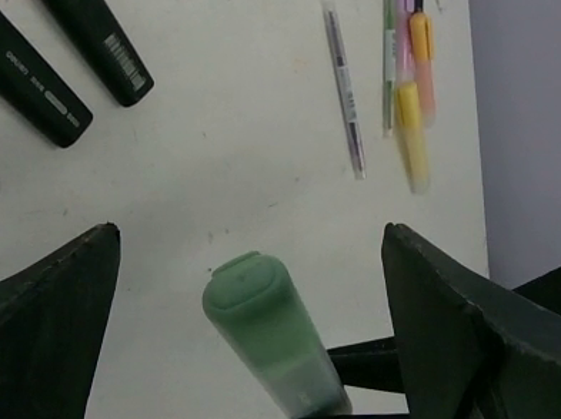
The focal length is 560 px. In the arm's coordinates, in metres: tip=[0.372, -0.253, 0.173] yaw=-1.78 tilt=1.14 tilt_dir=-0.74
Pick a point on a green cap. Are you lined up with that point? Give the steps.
Green cap: pixel (253, 309)
Where the gripper would land if it went straight down: (1, 203)
Gap right in the picture: about -0.006 m, after correcting for the viewing angle (in raw pixels, the point is right of the landing spot)
Gap up in the picture: about -0.020 m
Picture right, in the arm's axes = (cos(yaw), sin(yaw)) = (cos(-1.78), sin(-1.78)) = (-0.208, -0.978)
Picture up, in the arm's axes = (-sin(yaw), cos(yaw)) = (0.978, -0.208)
Move = gap right * picture right + gap up * picture up = -0.006 * (-0.208, -0.978) + (-0.020) * (0.978, -0.208) = (-0.018, 0.010) m
Goal = tip + move = (0.372, -0.253) + (-0.018, 0.010) = (0.354, -0.243) m
Distance to move = sqrt((-0.018)^2 + 0.010^2) = 0.021 m
Lined up (within 0.02 m)? 0.021 >= 0.02, so no
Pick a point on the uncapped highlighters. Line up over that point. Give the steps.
Uncapped highlighters: pixel (87, 42)
Where the gripper would land if it went straight down: (1, 203)
Gap right in the picture: about 0.034 m
Gap up in the picture: about 0.080 m
Picture right, in the arm's axes = (cos(yaw), sin(yaw)) = (cos(-1.78), sin(-1.78)) = (-0.208, -0.978)
Picture up, in the arm's axes = (-sin(yaw), cos(yaw)) = (0.978, -0.208)
Move = gap right * picture right + gap up * picture up = 0.034 * (-0.208, -0.978) + 0.080 * (0.978, -0.208) = (0.071, -0.050) m
Goal = tip + move = (0.372, -0.253) + (0.071, -0.050) = (0.443, -0.303) m
Distance to move = sqrt(0.071^2 + (-0.050)^2) = 0.087 m
Lined up before the move (within 0.02 m)? 0.087 >= 0.02, so no
